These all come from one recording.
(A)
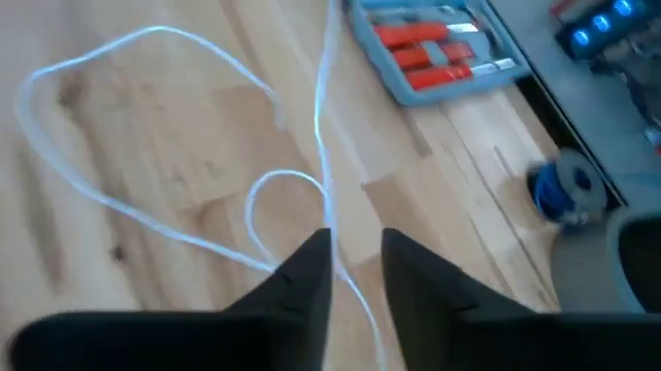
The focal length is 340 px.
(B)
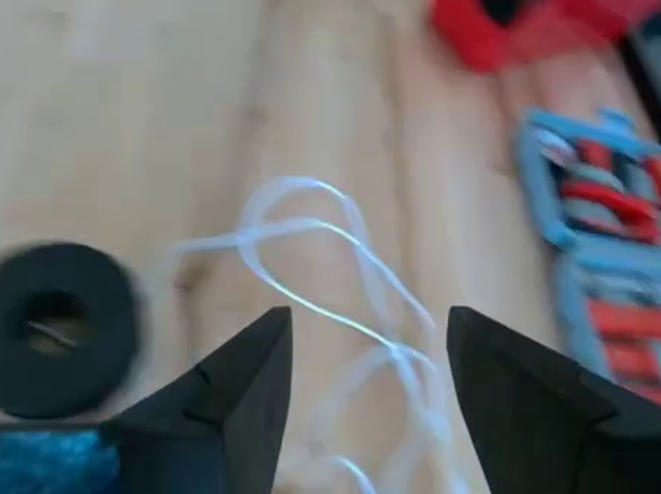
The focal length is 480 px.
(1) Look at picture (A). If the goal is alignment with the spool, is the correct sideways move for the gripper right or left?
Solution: right
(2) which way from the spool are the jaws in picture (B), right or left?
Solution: right
